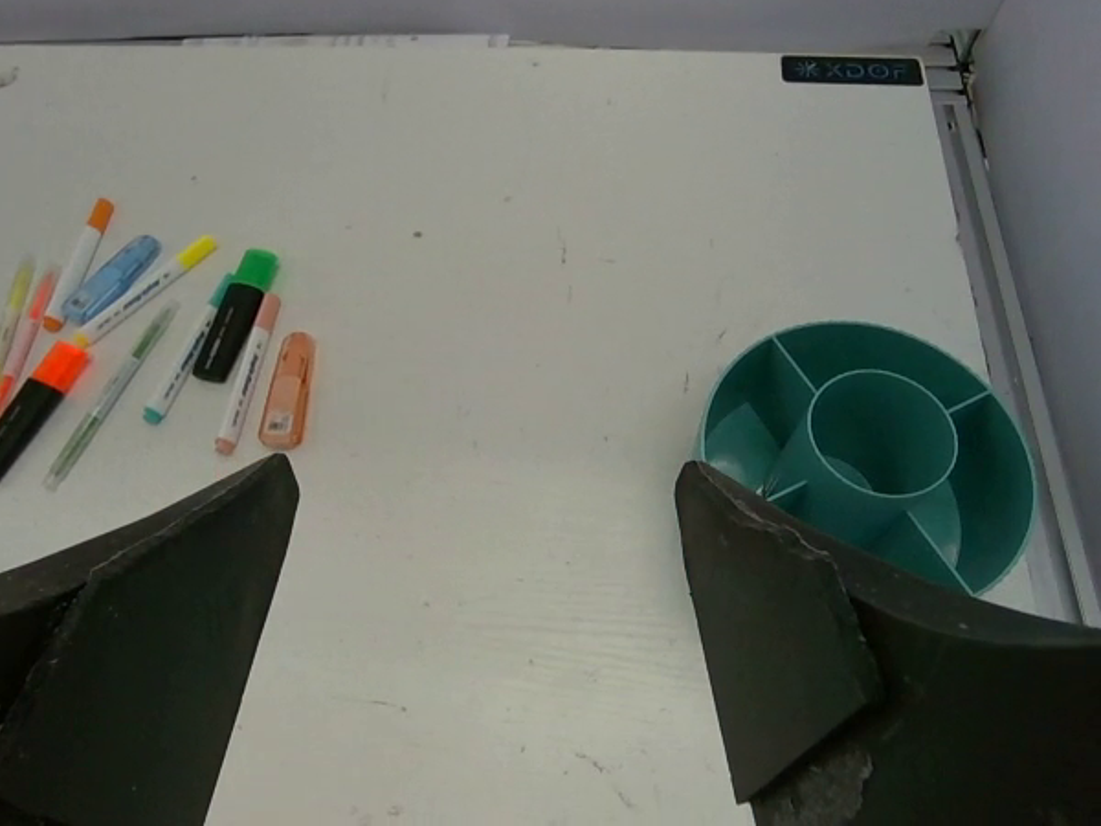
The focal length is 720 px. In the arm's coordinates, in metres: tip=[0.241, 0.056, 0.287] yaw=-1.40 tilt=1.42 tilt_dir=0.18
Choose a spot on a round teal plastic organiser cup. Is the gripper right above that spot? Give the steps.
Round teal plastic organiser cup: at (846, 421)
Going straight down, the gripper lands at: (553, 683)
Gap right in the image ≈ 0.156 m
Gap up in the image ≈ 0.112 m
Image right, in the arm's axes = (cos(yaw), sin(yaw)) = (cos(-1.40), sin(-1.40)) = (0.170, -0.985)
Image up, in the arm's axes = (-sin(yaw), cos(yaw)) = (0.985, 0.170)
Move = gap right × image right + gap up × image up = 0.156 × (0.170, -0.985) + 0.112 × (0.985, 0.170) = (0.137, -0.135) m
New position = tip + move = (0.241, 0.056) + (0.137, -0.135) = (0.378, -0.079) m
Length of the move = √(0.137² + (-0.135)²) = 0.192 m
Lined up (within 0.02 m)? 0.192 ≥ 0.02, so no
